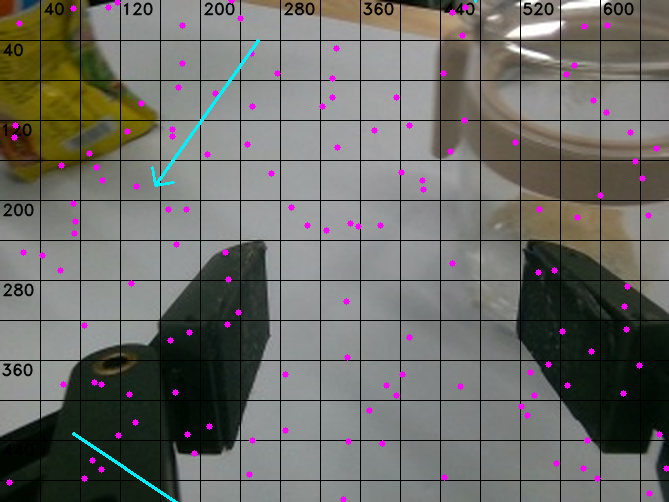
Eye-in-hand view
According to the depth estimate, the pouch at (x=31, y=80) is 10.3in from the camera.
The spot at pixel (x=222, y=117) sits 12.8in from the camera.
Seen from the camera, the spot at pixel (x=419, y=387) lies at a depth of 6.8in.
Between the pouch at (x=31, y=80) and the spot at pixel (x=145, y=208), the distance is 3.6in.
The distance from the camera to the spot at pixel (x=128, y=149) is 12.5in.
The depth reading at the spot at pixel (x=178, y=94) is 14.1in.
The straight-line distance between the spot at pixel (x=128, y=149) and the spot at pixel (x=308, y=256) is 6.8in.
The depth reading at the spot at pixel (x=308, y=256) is 8.9in.
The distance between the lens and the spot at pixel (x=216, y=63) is 15.0in.
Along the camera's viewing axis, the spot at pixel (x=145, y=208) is 10.8in out.
